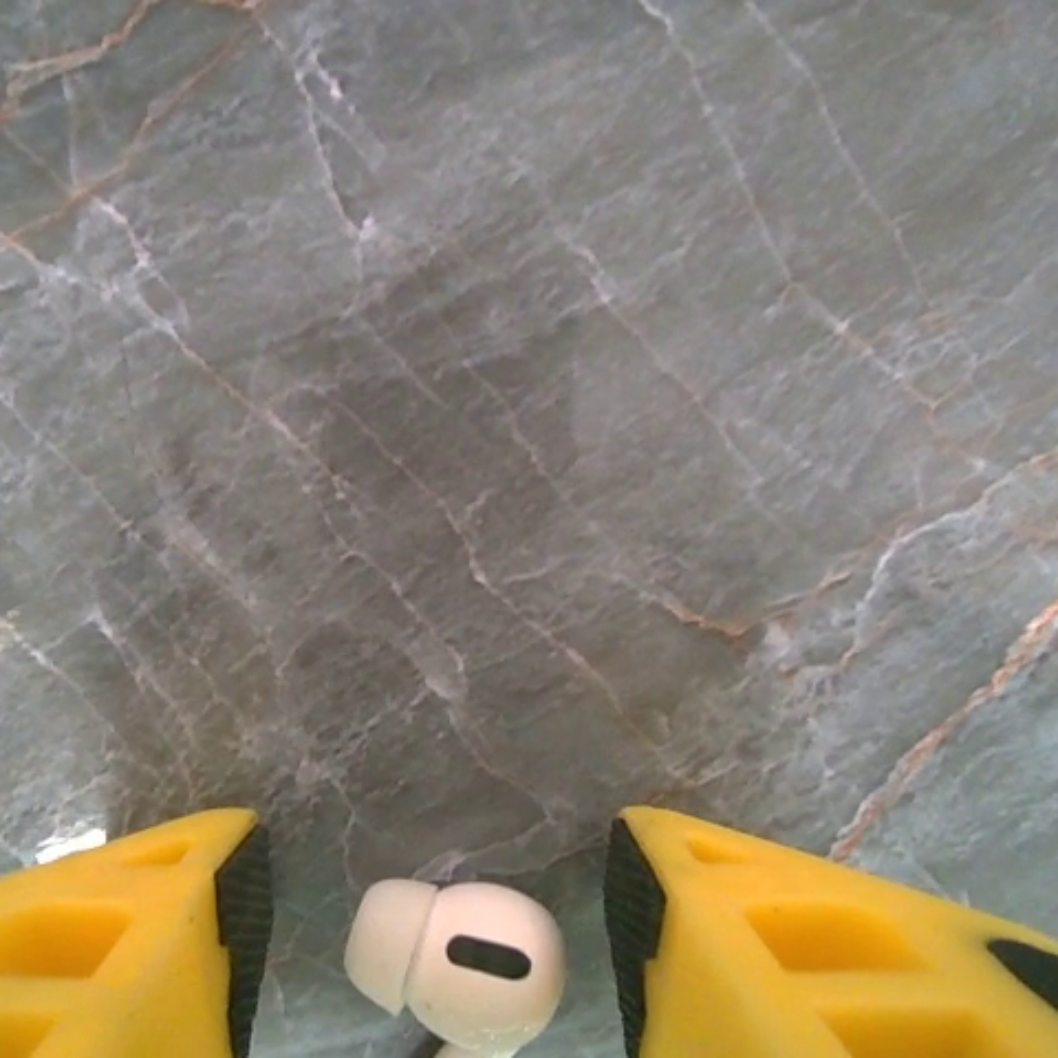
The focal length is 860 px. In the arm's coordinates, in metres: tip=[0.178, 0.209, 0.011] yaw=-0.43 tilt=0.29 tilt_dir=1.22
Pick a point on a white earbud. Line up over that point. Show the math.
White earbud: pixel (468, 953)
Spot straight below the gripper: (439, 845)
Gap right in the image ≈ 0.003 m
Gap up in the image ≈ -0.005 m
Image right, in the arm's axes = (cos(yaw), sin(yaw)) = (cos(-0.43), sin(-0.43)) = (0.909, -0.417)
Image up, in the arm's axes = (-sin(yaw), cos(yaw)) = (0.417, 0.909)
Move = gap right × image right + gap up × image up = 0.003 × (0.909, -0.417) + (-0.005) × (0.417, 0.909) = (0.001, -0.006) m
New position = tip + move = (0.178, 0.209) + (0.001, -0.006) = (0.179, 0.203) m
Distance to move = √(0.001² + (-0.006)²) = 0.006 m
Lined up to begin with (within 0.02 m)? 0.006 < 0.02, so yes
